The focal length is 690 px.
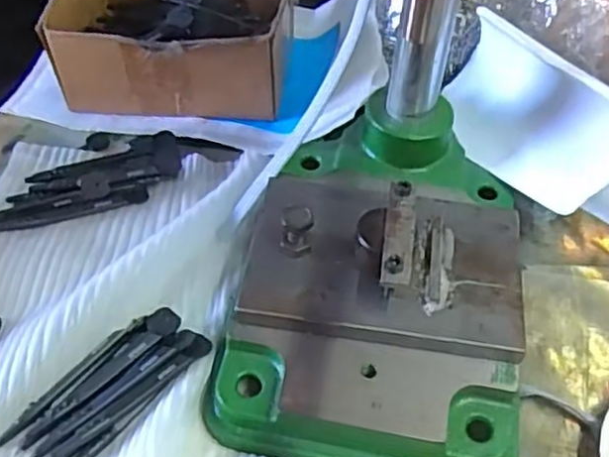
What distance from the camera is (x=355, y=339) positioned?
0.36 meters

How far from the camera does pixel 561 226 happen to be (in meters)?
0.46

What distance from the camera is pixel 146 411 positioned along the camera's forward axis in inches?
14.01

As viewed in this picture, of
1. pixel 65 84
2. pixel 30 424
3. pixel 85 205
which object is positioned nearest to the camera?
pixel 30 424

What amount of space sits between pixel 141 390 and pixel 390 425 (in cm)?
13.1

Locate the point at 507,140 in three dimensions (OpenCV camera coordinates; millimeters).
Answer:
(136, -58, 463)

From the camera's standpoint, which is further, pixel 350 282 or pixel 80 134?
pixel 80 134

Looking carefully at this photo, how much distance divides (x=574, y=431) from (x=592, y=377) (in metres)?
0.04

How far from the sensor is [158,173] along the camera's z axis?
46.6 centimetres

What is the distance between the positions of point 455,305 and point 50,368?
0.22 m

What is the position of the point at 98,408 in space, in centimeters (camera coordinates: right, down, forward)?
(-10.5, 9.2, 35.1)

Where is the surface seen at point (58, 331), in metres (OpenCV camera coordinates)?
(-0.135, 0.057, 0.382)

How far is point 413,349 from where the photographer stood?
0.35 m

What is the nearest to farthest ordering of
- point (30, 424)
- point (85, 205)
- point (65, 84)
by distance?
point (30, 424), point (85, 205), point (65, 84)

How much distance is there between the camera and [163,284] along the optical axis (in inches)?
16.51

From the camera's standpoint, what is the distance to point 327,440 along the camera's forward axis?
0.34 meters

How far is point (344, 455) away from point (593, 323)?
18.0cm

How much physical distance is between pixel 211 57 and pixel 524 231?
23.8 cm

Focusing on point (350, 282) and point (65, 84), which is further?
point (65, 84)

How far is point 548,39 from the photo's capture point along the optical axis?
461 mm

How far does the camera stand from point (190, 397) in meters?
0.36

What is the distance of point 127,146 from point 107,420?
0.719ft

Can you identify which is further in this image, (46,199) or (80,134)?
(80,134)
